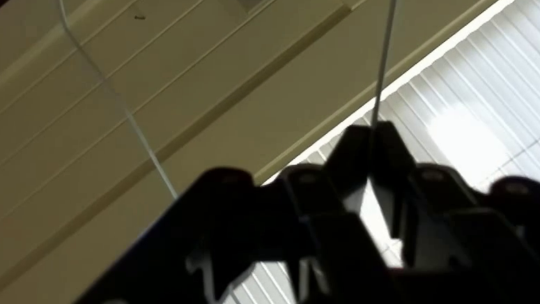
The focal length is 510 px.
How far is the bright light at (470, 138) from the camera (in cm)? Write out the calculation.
True size ≈ 7.2 cm
Edge pixels: (448, 158), (485, 126)
Apparent size = √((485 - 448)² + (158 - 126)²) = 49 px
Distance from the camera = focal length · true size / apparent size = 510 · 7.2 / 49 = 74.9 cm
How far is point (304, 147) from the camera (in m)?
0.790
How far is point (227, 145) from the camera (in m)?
0.821
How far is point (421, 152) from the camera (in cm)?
75.4
